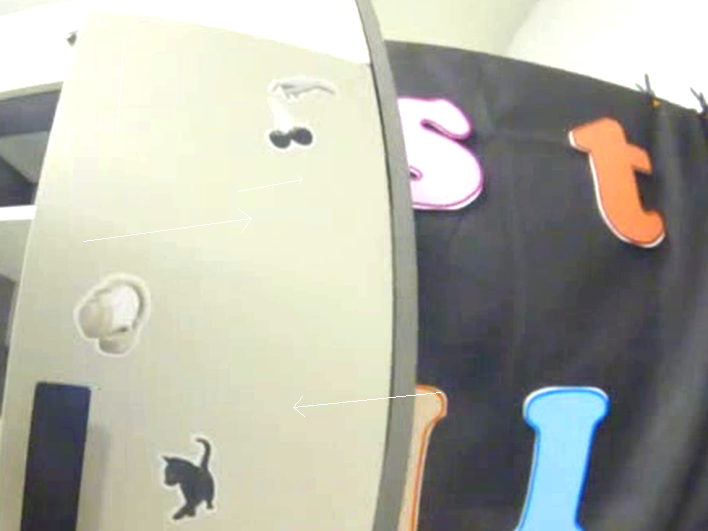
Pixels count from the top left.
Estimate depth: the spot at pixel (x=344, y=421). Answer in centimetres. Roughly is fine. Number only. 33
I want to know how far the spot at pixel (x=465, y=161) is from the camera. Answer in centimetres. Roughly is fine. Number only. 83
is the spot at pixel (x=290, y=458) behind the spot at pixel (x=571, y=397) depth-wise no
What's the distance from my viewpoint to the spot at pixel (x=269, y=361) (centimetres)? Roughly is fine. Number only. 32
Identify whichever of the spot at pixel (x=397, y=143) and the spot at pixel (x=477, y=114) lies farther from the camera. spot at pixel (x=477, y=114)
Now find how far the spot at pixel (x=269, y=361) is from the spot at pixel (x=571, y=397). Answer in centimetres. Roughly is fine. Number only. 61
